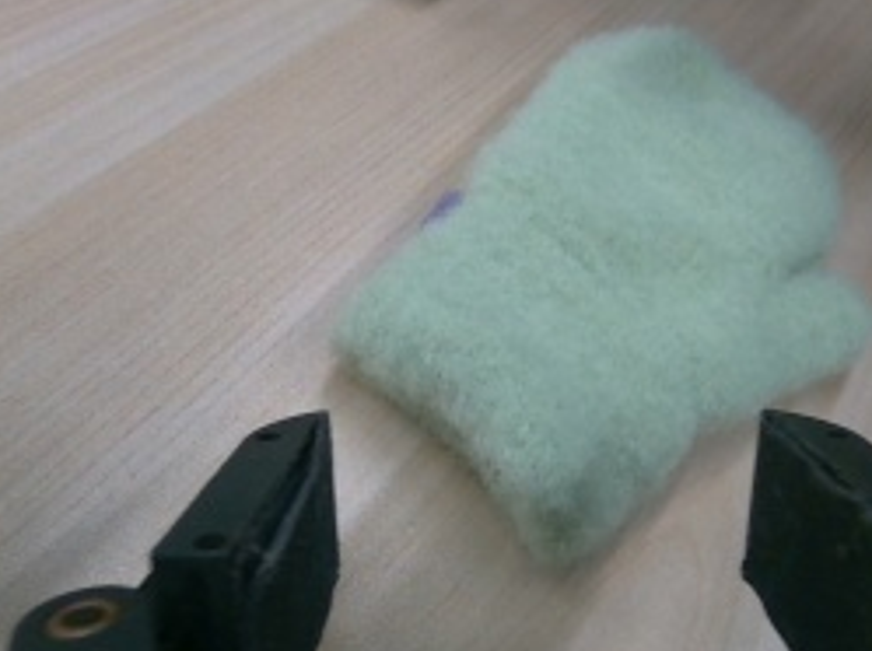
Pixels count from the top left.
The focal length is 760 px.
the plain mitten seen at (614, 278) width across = 6.7 centimetres.
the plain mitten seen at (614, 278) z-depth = 13.1 centimetres.
